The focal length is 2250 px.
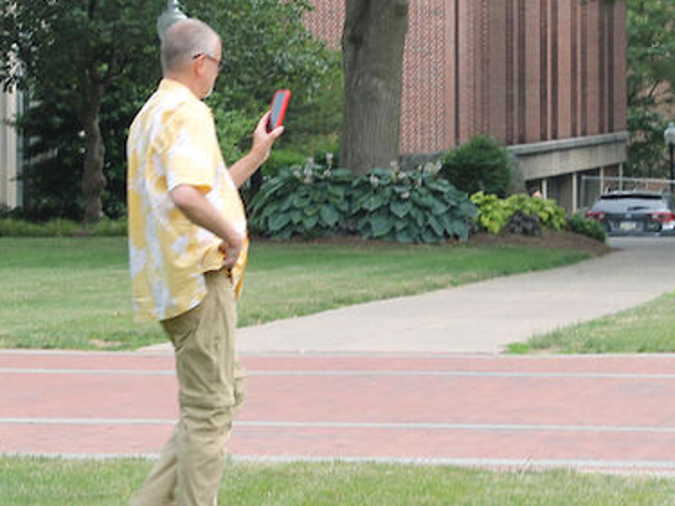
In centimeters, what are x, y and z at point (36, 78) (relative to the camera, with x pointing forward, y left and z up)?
(3535, 468, 273)

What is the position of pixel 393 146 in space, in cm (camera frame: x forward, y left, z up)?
(3105, -77, 146)

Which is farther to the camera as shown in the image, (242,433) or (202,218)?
(242,433)

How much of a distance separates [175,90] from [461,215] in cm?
2276

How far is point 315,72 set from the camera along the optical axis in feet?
128

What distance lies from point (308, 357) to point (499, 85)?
44.6m

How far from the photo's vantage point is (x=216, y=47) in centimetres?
770

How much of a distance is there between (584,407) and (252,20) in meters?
24.1

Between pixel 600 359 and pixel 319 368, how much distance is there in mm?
1925

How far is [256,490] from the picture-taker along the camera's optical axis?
9.26 metres

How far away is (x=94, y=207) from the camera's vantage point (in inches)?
1431

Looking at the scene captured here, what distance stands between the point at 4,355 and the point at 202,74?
8.38 meters

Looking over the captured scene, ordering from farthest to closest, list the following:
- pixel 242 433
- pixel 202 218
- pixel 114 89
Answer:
pixel 114 89
pixel 242 433
pixel 202 218

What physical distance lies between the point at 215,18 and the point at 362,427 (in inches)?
939

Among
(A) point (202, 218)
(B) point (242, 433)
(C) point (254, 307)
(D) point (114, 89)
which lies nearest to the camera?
(A) point (202, 218)

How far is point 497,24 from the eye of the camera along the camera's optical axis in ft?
194

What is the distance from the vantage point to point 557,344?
15.9m

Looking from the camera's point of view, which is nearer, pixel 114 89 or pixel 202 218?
pixel 202 218

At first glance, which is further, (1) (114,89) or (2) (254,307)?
(1) (114,89)

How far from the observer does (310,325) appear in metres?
18.0

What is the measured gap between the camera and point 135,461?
400 inches

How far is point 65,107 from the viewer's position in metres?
38.0

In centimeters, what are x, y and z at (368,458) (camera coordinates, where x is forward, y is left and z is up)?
(1047, -14, -95)
